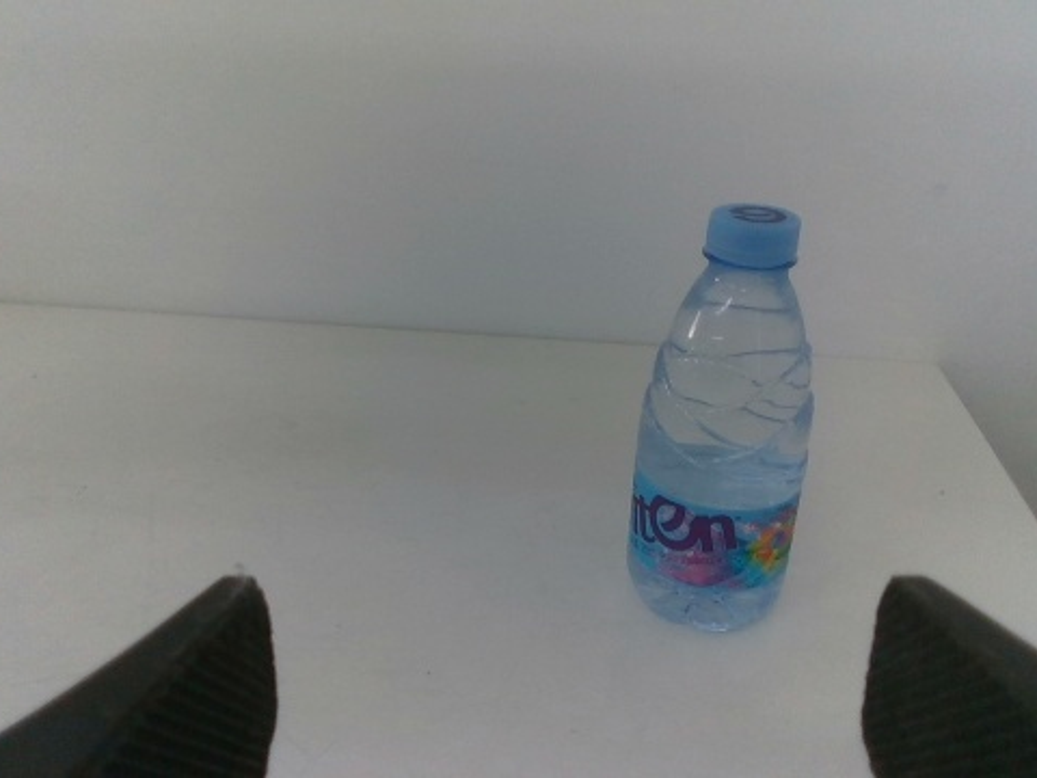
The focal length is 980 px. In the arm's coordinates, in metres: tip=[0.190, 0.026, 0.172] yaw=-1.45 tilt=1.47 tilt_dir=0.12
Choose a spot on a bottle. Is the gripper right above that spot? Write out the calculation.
Bottle: at (729, 398)
Spot straight below the gripper: below the image
Error right in the image ~ 0.070 m
Error up in the image ~ 0.217 m
Image right, in the arm's axes = (cos(yaw), sin(yaw)) = (cos(-1.45), sin(-1.45)) = (0.121, -0.993)
Image up, in the arm's axes = (-sin(yaw), cos(yaw)) = (0.993, 0.121)
Move = error right * image right + error up * image up = 0.070 * (0.121, -0.993) + 0.217 * (0.993, 0.121) = (0.224, -0.043) m
Target = tip + move = (0.190, 0.026) + (0.224, -0.043) = (0.414, -0.017) m
Length of the move = sqrt(0.224**2 + (-0.043)**2) = 0.228 m
Lined up (within 0.02 m)? 0.228 >= 0.02, so no
